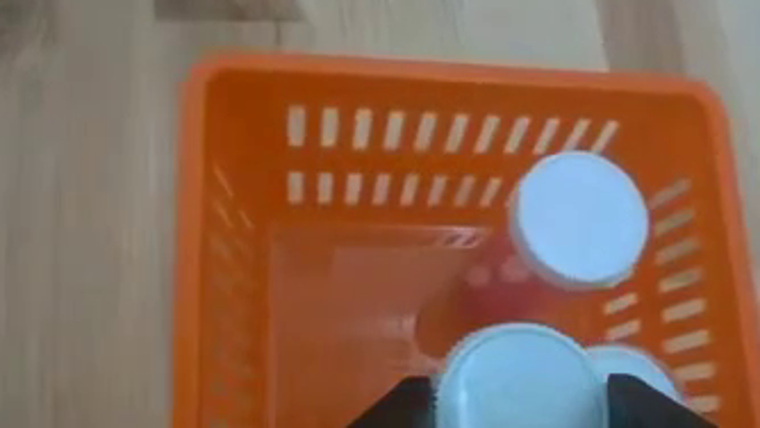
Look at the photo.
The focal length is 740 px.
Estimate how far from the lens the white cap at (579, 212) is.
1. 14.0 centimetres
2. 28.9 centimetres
1
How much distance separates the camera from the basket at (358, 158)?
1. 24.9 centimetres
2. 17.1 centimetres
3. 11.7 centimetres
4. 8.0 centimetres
2
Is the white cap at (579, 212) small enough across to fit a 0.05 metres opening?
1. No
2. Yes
2
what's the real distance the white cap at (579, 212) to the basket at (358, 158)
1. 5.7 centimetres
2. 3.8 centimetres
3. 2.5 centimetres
1
